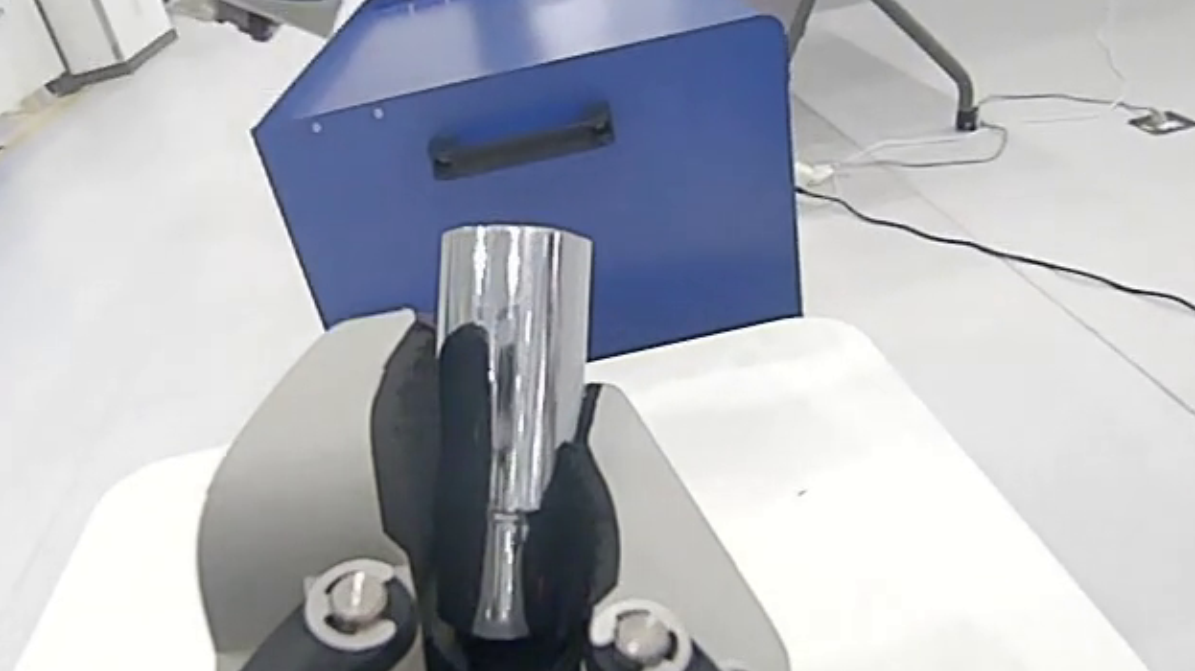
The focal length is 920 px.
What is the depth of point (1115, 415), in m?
1.422
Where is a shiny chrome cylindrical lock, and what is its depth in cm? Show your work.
Position in the image: (509, 286)
Endpoints: (499, 639), (517, 225)
Apparent size = sqrt((517 - 499)^2 + (639 - 225)^2) = 414 px
True size: about 5.1 cm
Distance from the camera = focal length * true size / apparent size = 920 * 5.1 / 414 = 11.3 cm
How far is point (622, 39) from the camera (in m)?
0.680
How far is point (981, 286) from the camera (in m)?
1.807
